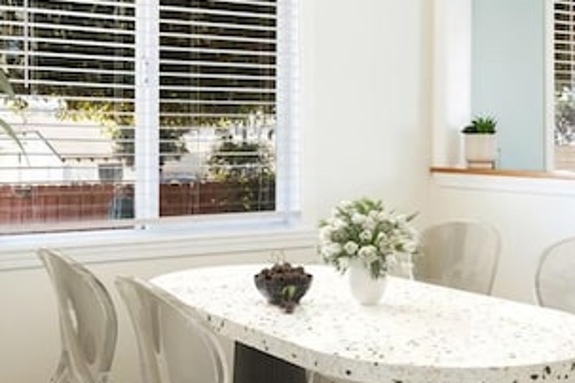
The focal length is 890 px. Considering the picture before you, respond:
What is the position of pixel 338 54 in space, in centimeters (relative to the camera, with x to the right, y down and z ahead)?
(23, -61, 389)

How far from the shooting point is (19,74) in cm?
319

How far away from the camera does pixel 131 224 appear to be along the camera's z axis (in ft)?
11.4

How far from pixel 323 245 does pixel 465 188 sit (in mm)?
1780

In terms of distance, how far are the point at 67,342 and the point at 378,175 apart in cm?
192

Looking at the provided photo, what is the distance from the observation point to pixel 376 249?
2.32m

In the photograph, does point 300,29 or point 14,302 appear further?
point 300,29

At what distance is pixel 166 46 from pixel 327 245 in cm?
147

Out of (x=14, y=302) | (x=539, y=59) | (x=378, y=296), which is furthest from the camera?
(x=539, y=59)

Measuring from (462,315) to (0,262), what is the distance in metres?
1.69

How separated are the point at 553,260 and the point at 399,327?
0.87 m

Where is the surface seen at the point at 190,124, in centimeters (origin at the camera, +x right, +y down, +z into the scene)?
(-39, -28, 360)

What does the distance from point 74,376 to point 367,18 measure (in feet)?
7.05

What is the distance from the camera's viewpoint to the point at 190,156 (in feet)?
11.9

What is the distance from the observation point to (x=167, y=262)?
11.5ft

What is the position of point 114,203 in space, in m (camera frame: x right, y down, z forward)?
(-0.67, 0.05, 3.44)

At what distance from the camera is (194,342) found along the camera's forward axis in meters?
1.81

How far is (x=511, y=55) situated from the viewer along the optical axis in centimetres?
440

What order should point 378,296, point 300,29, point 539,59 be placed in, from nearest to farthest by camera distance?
point 378,296 → point 300,29 → point 539,59

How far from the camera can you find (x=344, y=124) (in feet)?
12.9

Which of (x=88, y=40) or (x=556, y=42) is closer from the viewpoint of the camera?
(x=88, y=40)

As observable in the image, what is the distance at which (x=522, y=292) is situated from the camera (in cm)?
378

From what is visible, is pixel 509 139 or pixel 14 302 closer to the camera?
pixel 14 302
